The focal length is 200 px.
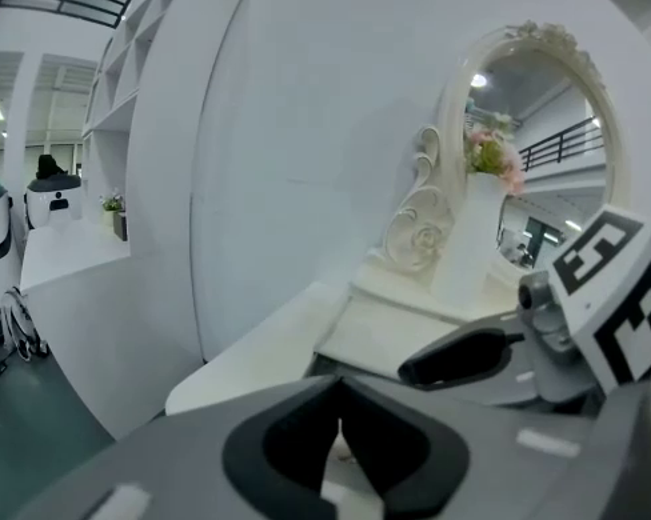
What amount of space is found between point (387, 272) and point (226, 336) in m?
0.727

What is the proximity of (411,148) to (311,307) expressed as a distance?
415mm

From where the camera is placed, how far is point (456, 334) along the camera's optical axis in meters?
0.151

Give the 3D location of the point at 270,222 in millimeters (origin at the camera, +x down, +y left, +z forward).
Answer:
(-113, 163, 582)

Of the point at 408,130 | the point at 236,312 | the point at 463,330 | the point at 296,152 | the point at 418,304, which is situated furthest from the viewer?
the point at 236,312

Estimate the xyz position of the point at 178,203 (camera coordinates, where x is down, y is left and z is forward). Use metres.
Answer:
(-0.214, 0.536, 0.640)

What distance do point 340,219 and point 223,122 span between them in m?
0.530

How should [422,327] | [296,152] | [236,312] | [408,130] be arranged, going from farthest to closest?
1. [236,312]
2. [296,152]
3. [408,130]
4. [422,327]

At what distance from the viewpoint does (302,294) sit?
0.456 metres

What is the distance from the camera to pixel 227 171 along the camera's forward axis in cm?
60.4

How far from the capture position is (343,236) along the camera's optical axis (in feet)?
1.672

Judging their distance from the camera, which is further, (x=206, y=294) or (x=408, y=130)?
(x=206, y=294)

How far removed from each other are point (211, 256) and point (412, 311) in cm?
70.4

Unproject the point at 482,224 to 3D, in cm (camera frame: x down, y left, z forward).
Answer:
(-6.6, -26.9, 29.3)

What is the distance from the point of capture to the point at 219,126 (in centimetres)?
58.2

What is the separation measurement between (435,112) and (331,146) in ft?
0.845

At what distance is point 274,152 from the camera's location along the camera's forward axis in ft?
1.752

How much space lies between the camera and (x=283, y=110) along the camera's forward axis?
0.497 m

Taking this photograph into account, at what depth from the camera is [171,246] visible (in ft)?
2.158

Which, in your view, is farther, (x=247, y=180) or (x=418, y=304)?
(x=247, y=180)

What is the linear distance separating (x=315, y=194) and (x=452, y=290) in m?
0.391

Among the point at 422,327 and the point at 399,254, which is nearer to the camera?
the point at 422,327

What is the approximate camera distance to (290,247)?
1.882 feet
